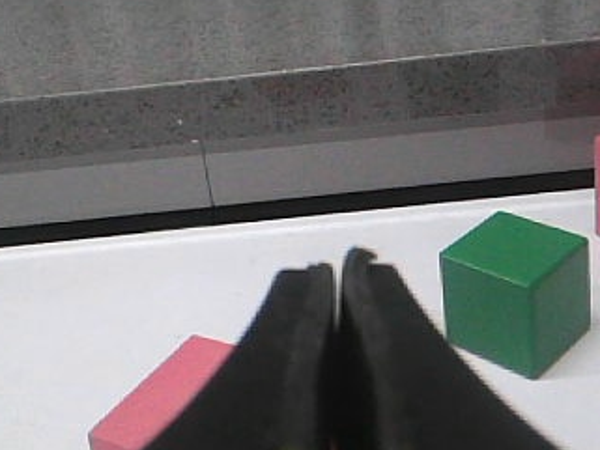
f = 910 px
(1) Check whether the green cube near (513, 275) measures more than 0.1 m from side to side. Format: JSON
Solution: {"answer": false}
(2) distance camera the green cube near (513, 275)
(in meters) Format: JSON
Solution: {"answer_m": 0.397}
